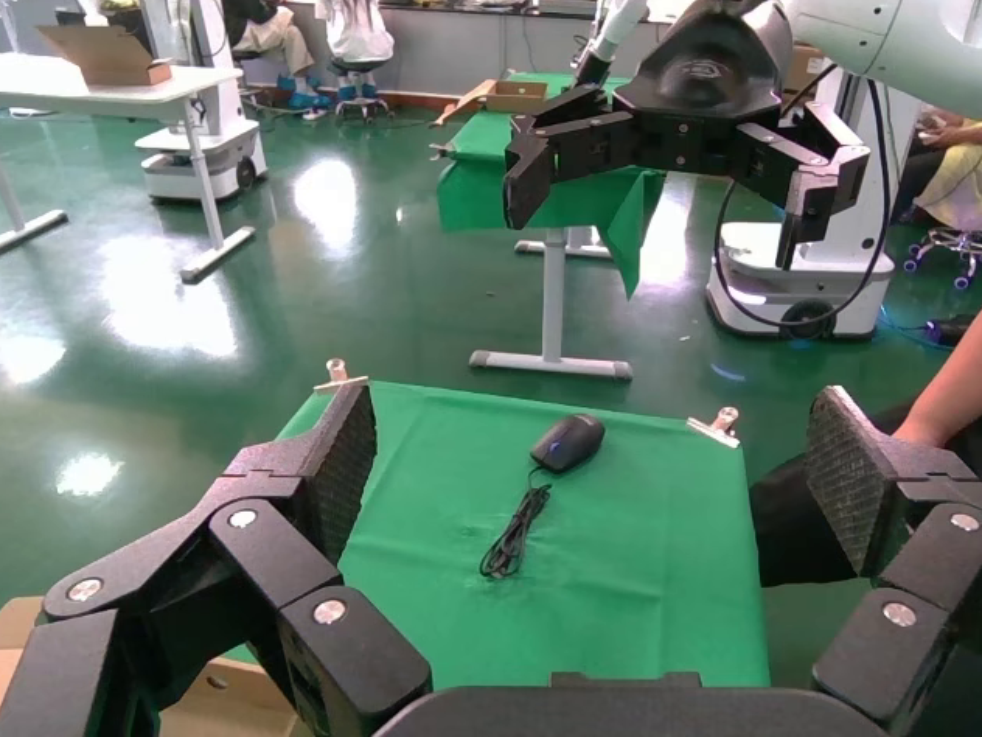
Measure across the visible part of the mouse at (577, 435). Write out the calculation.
True span ≈ 9.5 cm
Opposite edges: (545, 468), (596, 417)
Span in pixels = √((596 − 545)² + (468 − 417)²) = 72 px
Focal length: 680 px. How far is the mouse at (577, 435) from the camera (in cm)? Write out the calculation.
Distance from the camera = focal length × true span / span in pixels = 680 × 9.5 / 72 = 89.7 cm
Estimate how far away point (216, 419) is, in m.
1.959
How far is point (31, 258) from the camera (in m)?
2.746
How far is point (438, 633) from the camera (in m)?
0.633
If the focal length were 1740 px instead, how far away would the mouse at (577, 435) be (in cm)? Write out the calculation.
Distance from the camera = focal length × true span / span in pixels = 1740 × 9.5 / 72 = 229.6 cm
